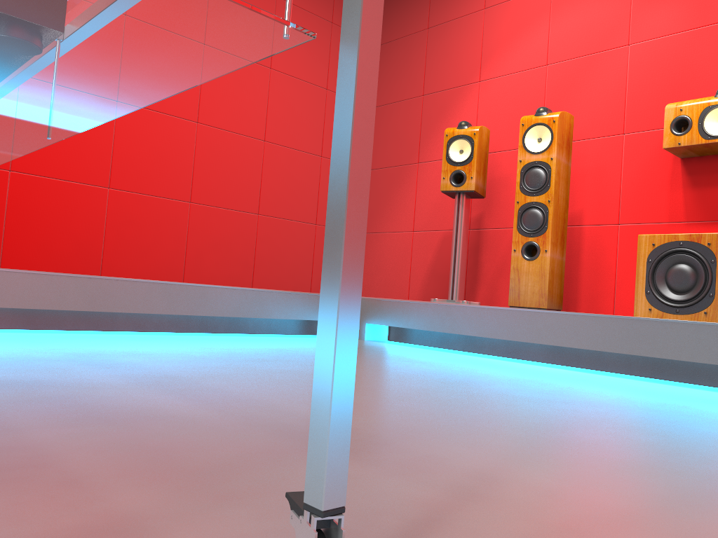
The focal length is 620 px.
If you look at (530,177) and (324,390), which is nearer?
(324,390)

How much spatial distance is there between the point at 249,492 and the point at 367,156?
454 mm

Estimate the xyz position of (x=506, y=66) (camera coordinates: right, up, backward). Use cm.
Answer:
(95, 131, -402)

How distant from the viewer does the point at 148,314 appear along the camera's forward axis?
3.03 metres

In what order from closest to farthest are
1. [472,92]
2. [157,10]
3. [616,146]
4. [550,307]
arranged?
[157,10]
[550,307]
[616,146]
[472,92]

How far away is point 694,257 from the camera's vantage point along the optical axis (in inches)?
99.5

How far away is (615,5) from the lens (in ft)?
11.5

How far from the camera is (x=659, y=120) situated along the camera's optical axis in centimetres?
328

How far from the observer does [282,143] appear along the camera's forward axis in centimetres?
430

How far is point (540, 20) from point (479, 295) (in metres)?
1.76

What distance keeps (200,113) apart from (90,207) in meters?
0.91

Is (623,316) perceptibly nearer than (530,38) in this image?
Yes

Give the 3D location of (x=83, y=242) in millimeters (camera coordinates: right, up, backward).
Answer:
(-1505, 148, -3400)

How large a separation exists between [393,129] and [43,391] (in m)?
3.79

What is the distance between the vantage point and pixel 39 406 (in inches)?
44.9

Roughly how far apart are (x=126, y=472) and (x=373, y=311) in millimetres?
2824

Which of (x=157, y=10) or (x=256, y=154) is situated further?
(x=256, y=154)

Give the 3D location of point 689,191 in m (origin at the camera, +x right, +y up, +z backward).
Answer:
(1.67, 0.39, -3.14)

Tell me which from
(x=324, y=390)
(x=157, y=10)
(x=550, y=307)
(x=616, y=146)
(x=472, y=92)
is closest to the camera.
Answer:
(x=324, y=390)

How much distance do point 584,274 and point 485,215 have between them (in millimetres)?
791

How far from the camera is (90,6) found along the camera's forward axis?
21.1 inches

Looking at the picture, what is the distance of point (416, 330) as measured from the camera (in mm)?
3598

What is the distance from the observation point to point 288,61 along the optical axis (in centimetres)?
432
